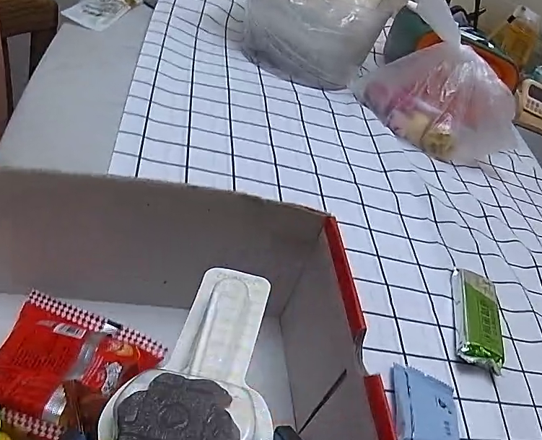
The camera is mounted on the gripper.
(1) Compare the depth of the spot at [72, 390] and the box at [112, 221]; which is closer to the camera?
Solution: spot at [72, 390]
(2) Length of the straight line joining the spot at [465, 165] and the spot at [470, 197] (inches)? No need to be exact. Number only.
Solution: 3
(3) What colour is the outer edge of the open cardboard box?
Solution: Red
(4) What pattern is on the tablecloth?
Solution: A grid of dark lines
(5) Find out if the spot at [222, 240] is farther than 7.6 inches from the camera
Solution: yep
(6) Between the spot at [72, 390] and the box at [112, 221], how far is it (inches)? No need to be exact. Number only.
Solution: 4
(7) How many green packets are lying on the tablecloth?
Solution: One
